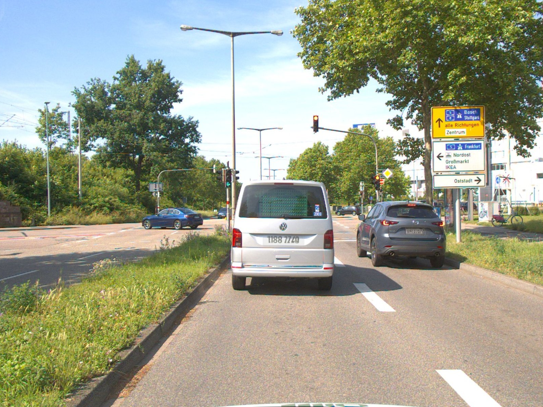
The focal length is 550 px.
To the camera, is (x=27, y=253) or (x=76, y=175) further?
(x=76, y=175)

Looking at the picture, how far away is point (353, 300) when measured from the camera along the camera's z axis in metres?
8.91

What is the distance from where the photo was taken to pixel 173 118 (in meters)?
76.8

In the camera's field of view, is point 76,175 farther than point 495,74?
Yes

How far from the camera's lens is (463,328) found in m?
6.98

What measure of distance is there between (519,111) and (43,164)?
4666 cm

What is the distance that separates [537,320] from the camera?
7.42 metres

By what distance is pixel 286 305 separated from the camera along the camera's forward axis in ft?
27.9

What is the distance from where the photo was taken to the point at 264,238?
30.3 feet

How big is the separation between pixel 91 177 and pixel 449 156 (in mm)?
57117

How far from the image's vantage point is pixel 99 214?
53776 millimetres

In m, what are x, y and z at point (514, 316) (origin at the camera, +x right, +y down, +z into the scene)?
(3.43, 1.52, 7.60)

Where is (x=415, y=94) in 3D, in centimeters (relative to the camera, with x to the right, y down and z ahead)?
(633, -454, 2376)

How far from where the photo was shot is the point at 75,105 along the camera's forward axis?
7574cm

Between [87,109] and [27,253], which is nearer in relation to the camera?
[27,253]

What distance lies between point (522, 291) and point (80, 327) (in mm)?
7898

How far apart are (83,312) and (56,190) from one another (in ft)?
160

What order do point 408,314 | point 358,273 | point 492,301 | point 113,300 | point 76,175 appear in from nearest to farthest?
point 113,300
point 408,314
point 492,301
point 358,273
point 76,175

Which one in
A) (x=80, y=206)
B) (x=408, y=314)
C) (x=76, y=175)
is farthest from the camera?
(x=76, y=175)

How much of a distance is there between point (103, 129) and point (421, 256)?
6405 centimetres

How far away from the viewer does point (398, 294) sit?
9.57 meters

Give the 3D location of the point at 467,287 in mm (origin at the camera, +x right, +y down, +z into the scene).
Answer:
(3811, 1556, 10522)

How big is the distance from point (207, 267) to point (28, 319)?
16.8ft
